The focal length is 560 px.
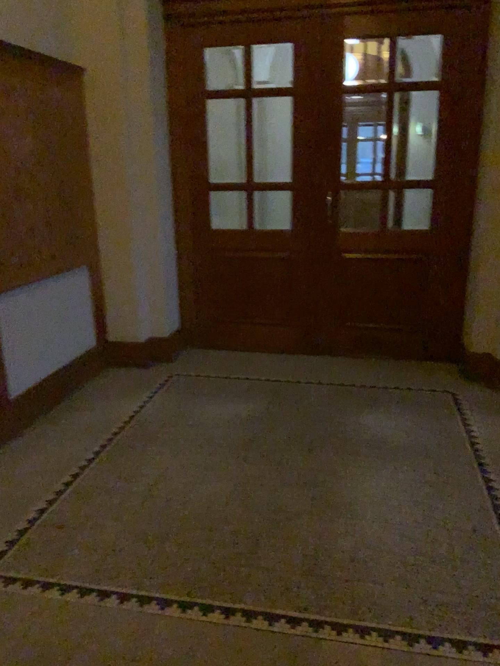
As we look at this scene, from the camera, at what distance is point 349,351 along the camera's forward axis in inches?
187

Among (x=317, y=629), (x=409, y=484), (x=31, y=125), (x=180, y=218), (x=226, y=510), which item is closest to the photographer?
(x=317, y=629)

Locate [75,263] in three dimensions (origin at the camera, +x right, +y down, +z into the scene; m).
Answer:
(-1.23, -0.45, 3.97)

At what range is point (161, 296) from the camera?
4.61 meters

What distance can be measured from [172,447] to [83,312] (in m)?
1.45

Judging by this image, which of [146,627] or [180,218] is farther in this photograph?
[180,218]

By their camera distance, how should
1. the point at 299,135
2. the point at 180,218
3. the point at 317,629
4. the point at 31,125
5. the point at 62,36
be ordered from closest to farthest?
the point at 317,629 < the point at 31,125 < the point at 62,36 < the point at 299,135 < the point at 180,218

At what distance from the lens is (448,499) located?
2666 millimetres

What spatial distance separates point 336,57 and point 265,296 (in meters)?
1.93

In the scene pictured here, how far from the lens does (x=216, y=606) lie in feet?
6.64

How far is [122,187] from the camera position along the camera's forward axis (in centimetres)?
420

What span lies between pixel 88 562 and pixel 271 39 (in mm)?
3791

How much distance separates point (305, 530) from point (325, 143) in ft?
9.88

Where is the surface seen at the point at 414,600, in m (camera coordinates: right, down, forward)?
(0.61, 1.01, 2.04)

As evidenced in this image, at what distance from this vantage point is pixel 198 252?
4.78 m

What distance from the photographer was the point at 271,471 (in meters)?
2.95

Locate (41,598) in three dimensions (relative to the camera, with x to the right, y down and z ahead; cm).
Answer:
(-78, 102, 208)

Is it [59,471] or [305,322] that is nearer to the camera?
[59,471]

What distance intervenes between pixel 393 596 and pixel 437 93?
3470 millimetres

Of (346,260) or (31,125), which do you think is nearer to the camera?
(31,125)

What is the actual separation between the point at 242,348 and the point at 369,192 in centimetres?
169

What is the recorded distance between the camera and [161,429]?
11.3 ft

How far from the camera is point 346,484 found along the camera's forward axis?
2.82 m
